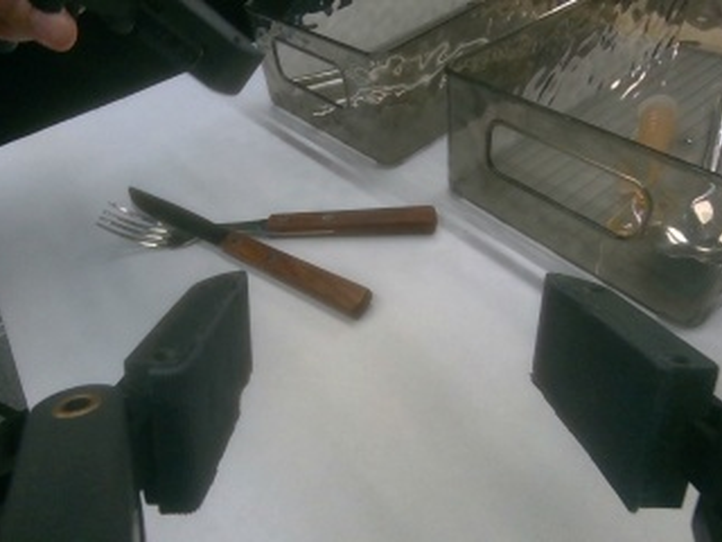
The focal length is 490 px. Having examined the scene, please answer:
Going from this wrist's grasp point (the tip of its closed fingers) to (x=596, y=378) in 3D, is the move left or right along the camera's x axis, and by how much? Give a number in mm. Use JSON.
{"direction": "right", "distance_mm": 34}

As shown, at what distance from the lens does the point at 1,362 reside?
41.92 inches

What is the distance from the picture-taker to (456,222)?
280 mm

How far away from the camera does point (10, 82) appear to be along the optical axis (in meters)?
0.918

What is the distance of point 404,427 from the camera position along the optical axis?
0.200 m

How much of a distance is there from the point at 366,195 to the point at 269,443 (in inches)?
6.48

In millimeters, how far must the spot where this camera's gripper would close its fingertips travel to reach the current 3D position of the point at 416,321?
126

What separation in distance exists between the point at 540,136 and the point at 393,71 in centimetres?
10.4

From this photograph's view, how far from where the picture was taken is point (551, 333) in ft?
0.317

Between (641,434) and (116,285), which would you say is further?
(116,285)

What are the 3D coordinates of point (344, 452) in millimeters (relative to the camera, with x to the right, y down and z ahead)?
(-7, 73, 196)

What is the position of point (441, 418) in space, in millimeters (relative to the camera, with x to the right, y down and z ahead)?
(33, 60, 201)

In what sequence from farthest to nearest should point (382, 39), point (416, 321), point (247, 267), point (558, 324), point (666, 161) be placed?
point (382, 39) > point (247, 267) > point (416, 321) > point (666, 161) > point (558, 324)

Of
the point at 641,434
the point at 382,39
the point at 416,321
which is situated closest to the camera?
the point at 641,434

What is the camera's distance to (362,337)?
0.233 meters

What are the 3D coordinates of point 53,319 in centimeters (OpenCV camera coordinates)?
(-17.1, 2.7, 26.7)

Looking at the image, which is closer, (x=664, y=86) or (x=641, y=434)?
(x=641, y=434)

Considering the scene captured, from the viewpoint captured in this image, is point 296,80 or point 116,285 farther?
point 296,80

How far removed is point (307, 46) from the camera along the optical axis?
30.9cm

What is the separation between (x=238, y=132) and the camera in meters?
0.381

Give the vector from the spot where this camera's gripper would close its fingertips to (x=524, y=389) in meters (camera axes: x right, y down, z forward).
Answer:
(0.062, 0.043, 0.093)

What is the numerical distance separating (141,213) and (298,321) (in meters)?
0.151

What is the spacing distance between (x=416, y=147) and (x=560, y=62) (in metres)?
0.102

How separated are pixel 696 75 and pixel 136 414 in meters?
0.421

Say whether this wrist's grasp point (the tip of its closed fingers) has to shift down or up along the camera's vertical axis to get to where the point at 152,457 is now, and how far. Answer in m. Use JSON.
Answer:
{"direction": "down", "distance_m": 0.020}

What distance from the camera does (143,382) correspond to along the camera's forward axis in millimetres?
68

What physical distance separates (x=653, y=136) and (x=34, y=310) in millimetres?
371
